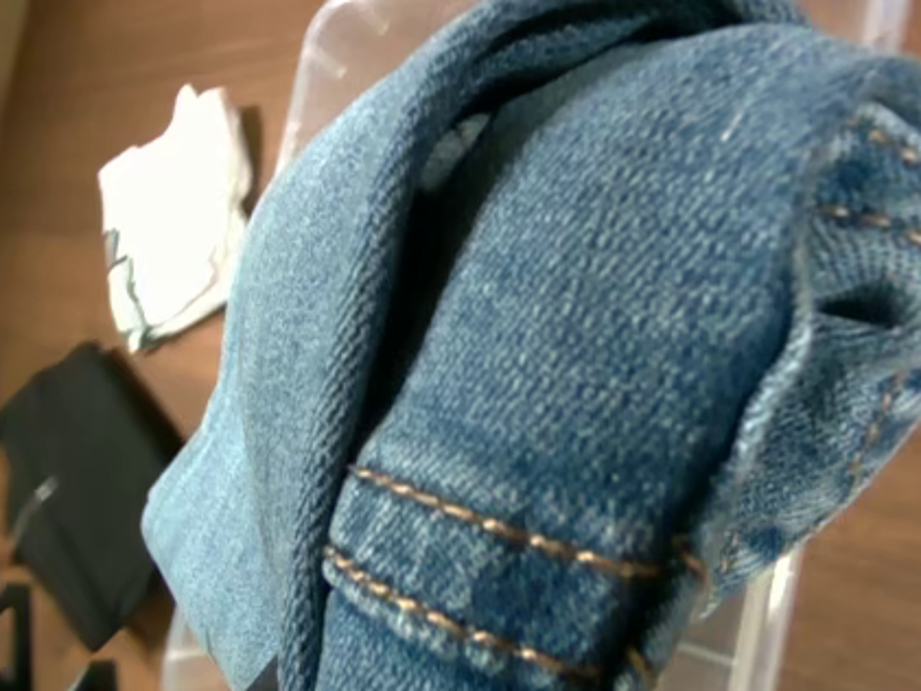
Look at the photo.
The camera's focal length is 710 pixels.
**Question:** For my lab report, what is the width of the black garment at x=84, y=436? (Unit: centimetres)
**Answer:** roughly 15.9 cm

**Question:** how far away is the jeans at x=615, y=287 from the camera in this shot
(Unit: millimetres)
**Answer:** roughly 60 mm

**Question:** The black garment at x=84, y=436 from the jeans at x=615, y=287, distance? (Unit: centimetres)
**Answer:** roughly 59.4 cm

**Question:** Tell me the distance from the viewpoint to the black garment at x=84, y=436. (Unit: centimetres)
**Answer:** roughly 56.4 cm

